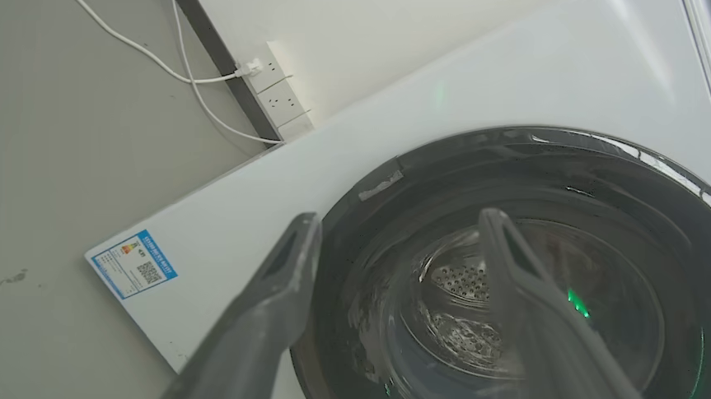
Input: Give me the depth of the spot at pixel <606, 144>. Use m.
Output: 0.308m
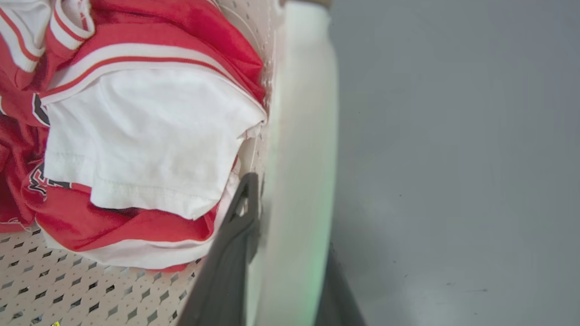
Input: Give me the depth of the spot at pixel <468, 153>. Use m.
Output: 0.237m
